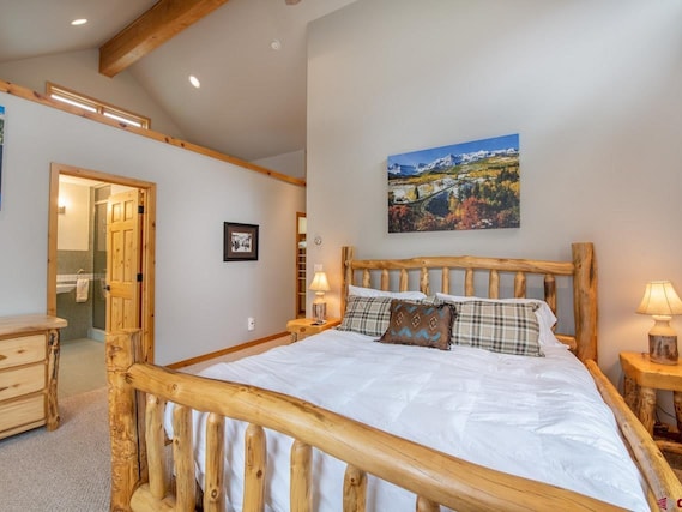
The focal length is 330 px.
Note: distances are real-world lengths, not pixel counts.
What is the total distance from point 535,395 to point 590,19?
2.72 m

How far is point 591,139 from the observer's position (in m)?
2.36

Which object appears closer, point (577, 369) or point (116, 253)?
point (577, 369)

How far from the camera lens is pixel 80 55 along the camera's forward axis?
4372 mm

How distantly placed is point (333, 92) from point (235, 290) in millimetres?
2777

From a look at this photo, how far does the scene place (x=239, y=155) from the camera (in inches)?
234

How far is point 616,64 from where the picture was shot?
7.55ft

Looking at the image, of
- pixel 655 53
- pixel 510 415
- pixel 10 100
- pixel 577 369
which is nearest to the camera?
pixel 510 415

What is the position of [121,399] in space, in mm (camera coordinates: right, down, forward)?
(-885, 581, 1323)

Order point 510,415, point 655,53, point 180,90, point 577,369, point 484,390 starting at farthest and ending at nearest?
point 180,90
point 655,53
point 577,369
point 484,390
point 510,415

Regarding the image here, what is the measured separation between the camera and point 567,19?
244cm

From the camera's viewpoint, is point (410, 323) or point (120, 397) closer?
point (120, 397)

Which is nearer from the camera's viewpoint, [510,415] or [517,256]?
[510,415]

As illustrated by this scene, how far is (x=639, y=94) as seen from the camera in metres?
2.24

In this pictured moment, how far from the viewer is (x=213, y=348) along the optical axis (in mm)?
4153

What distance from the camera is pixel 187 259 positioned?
3.88 m

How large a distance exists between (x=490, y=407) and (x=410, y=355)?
718 mm

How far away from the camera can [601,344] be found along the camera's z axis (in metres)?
2.34

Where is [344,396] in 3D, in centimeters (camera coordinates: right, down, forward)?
(2, 58, 134)

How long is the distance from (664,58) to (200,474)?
3624 mm

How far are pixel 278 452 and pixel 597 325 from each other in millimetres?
2412

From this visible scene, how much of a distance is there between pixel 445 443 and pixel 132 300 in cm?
365

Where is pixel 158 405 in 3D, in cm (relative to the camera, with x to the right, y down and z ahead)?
(-70, 58, 126)
